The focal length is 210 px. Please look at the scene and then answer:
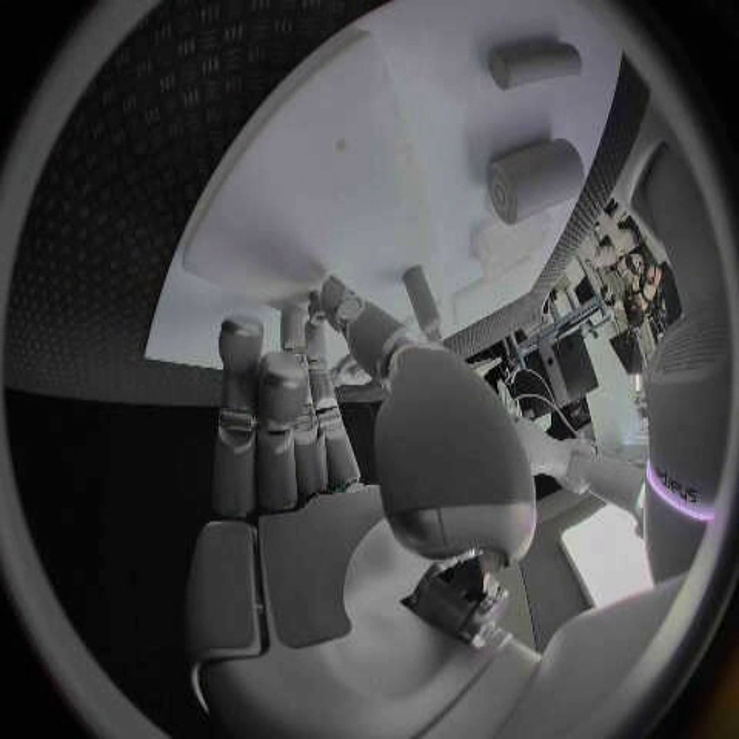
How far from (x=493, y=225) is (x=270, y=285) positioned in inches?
6.94

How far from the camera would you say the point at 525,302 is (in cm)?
36.7

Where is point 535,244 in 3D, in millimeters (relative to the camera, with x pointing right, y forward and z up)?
(196, 173, 115)

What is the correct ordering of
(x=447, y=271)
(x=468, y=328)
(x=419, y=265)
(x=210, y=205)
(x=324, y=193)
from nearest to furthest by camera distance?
(x=210, y=205) → (x=324, y=193) → (x=419, y=265) → (x=447, y=271) → (x=468, y=328)

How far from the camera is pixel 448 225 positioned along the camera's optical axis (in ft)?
0.42

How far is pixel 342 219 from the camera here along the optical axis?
0.317ft

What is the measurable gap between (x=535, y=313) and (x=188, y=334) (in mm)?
754

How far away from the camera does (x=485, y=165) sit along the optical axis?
3.53 inches

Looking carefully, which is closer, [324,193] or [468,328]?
[324,193]

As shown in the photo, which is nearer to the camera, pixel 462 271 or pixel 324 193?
pixel 324 193

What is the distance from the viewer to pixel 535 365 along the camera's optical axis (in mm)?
1020

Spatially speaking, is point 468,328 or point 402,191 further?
point 468,328

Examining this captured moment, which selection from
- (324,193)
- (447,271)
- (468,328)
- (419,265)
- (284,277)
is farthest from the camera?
(468,328)

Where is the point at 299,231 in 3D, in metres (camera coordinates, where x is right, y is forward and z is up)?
(-0.033, 0.092, 0.055)

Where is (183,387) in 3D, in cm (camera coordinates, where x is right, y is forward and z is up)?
(-22.4, 19.7, -1.8)

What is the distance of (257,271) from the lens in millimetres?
101

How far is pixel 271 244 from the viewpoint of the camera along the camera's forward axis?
0.298 ft

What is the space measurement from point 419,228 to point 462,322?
237 mm

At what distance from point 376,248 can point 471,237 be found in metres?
0.09

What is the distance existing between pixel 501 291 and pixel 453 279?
0.13m

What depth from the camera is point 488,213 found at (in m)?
0.12

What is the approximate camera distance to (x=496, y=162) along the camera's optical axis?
0.08 meters

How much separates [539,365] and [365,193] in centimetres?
139.2
